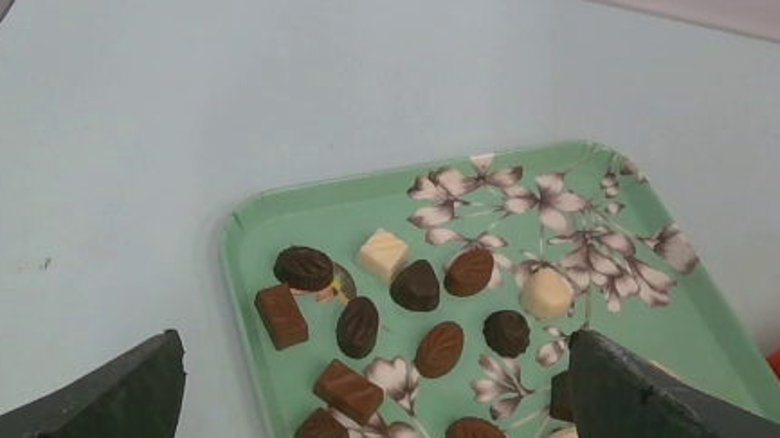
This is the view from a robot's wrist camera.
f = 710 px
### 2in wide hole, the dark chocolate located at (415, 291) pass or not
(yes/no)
yes

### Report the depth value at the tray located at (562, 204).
about 49.8cm

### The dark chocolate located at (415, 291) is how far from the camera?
about 42.2cm

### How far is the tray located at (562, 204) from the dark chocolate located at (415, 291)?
about 14.5cm

